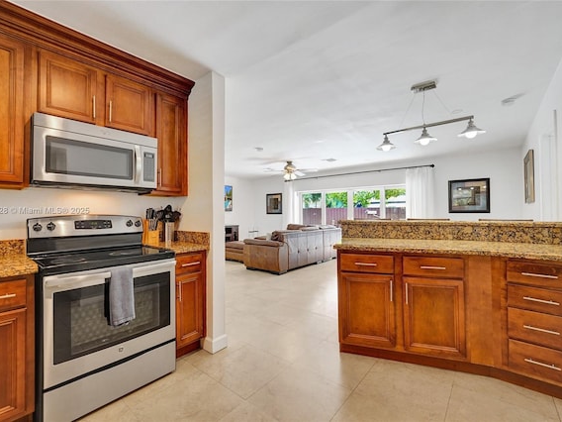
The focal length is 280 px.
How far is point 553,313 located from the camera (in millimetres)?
1779

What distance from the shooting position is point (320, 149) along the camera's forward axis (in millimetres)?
5611

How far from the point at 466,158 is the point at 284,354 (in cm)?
607

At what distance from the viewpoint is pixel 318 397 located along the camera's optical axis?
5.91 ft

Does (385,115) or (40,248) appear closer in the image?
(40,248)

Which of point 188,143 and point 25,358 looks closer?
point 25,358

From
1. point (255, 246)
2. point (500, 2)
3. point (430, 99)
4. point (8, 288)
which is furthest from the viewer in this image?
point (255, 246)

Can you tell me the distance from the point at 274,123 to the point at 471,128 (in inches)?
93.8

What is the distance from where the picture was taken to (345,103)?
3.33 meters

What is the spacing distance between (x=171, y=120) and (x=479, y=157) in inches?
249

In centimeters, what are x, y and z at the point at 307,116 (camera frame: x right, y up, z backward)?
(35, 126, -376)

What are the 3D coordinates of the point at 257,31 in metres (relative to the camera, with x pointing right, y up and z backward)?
(-0.16, 1.27, -1.98)

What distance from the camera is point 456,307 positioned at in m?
2.05

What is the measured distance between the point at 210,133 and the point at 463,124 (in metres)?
3.78

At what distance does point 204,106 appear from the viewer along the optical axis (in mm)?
2565

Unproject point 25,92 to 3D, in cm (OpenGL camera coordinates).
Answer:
(-168, 78, -183)

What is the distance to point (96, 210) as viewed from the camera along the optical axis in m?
2.36

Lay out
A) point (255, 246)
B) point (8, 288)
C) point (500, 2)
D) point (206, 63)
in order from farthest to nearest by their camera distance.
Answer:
point (255, 246) > point (206, 63) > point (500, 2) > point (8, 288)

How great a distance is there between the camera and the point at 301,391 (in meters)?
1.86

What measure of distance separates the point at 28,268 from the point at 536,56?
3.98 meters

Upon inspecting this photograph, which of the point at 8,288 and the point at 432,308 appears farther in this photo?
the point at 432,308

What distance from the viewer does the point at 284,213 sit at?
924 centimetres

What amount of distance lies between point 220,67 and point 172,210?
55.4 inches
